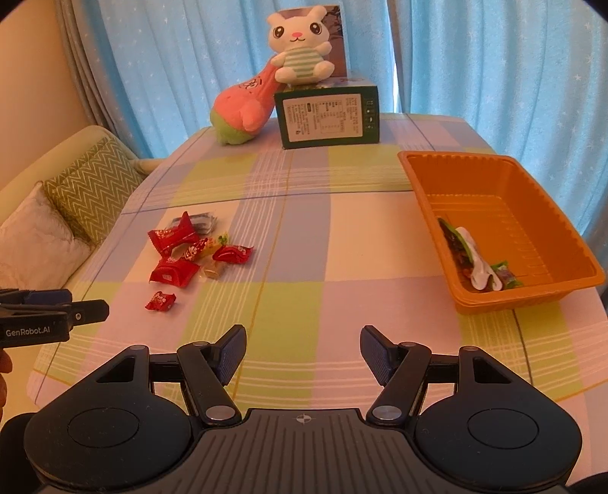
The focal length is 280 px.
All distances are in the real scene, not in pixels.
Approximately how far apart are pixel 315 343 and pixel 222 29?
96.4 centimetres

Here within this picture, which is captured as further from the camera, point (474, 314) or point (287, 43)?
point (287, 43)

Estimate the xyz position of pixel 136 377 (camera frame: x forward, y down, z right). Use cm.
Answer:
(6.5, 3.2, -4.6)

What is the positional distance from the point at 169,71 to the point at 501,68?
118.6 centimetres

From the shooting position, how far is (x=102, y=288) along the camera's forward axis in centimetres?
36.0

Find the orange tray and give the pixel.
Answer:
(426, 198)

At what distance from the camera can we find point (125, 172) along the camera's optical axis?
1029 millimetres

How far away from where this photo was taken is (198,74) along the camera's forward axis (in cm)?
84.8

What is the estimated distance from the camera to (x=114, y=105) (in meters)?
1.05

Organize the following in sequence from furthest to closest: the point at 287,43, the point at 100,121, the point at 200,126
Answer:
the point at 100,121 > the point at 200,126 > the point at 287,43

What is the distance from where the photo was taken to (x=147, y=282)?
355mm

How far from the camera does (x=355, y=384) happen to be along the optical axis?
23.5 centimetres

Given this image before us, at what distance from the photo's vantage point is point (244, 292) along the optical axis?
1.066 ft

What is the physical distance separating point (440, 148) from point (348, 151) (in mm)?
198

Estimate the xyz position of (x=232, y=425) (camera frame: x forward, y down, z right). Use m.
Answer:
(0.054, 0.035, -0.015)

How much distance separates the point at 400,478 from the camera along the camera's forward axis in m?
0.04

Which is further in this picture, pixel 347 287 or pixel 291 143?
pixel 291 143

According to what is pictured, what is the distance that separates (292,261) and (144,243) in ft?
0.84
